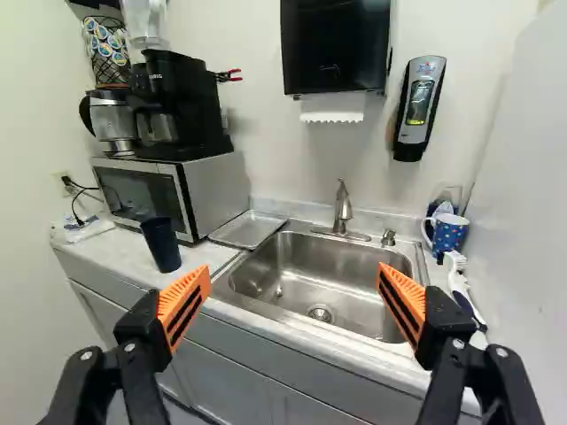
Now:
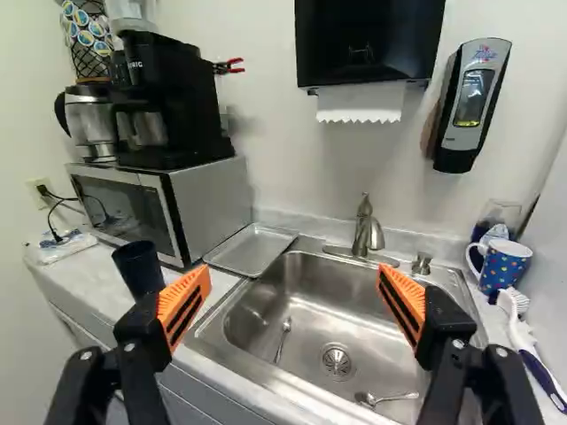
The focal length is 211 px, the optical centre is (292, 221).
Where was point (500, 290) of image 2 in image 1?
[445, 253]
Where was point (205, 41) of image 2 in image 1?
[208, 53]
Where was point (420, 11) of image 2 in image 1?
[371, 41]
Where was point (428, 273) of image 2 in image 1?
[393, 244]
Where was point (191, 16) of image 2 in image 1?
[196, 32]
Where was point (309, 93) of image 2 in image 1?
[294, 98]
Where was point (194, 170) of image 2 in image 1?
[201, 161]
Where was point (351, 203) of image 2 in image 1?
[330, 189]
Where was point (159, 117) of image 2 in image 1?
[171, 118]
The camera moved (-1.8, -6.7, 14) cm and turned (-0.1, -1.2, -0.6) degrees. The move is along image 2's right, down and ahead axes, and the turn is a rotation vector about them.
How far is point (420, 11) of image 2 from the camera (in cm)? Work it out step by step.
Match in image 1: (371, 41)
Lens distortion: too large to triangulate
Estimated depth ≈ 35.5 cm
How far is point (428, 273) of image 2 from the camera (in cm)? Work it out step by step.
Match in image 1: (393, 244)
Lens distortion: small
Without the rotation = (393, 244) rotated by (0.1, 1.2, 0.6) degrees = (398, 245)
Parallax in x = 398 - 428 = -30 px
Pixels from centre = 398 - 292 = 106 px
Depth = (focal length × move right - pixels from centre × move ahead) / parallax = (211 × (-1.8) - 106 × 14) / (-30) = (-379.8 - 1484) / (-30) = -1863.8 / (-30) = 62.1 cm
